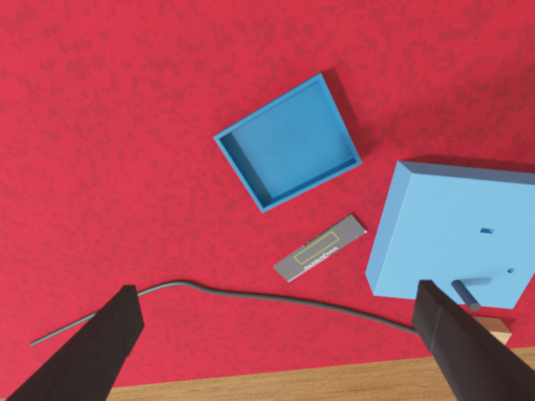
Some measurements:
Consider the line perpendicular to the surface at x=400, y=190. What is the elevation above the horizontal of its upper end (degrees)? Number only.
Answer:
0
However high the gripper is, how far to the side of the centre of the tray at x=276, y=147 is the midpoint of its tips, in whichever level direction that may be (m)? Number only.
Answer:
0.027
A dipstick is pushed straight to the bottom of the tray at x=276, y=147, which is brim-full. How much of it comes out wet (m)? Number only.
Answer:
0.011
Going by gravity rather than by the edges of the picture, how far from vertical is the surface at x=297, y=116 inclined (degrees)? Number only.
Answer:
90
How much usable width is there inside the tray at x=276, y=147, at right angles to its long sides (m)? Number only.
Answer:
0.064
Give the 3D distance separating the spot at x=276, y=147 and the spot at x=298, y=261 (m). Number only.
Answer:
0.108
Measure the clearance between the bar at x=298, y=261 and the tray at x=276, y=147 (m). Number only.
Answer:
0.041
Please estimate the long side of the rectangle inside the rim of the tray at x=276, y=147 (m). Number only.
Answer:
0.080
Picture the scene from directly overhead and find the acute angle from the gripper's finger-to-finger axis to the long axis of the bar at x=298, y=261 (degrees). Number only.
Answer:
40
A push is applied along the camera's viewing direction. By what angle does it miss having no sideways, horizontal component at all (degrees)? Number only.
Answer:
25
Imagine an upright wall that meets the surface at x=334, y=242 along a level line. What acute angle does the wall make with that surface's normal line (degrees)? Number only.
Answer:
0
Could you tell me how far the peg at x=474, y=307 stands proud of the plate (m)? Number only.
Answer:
0.026
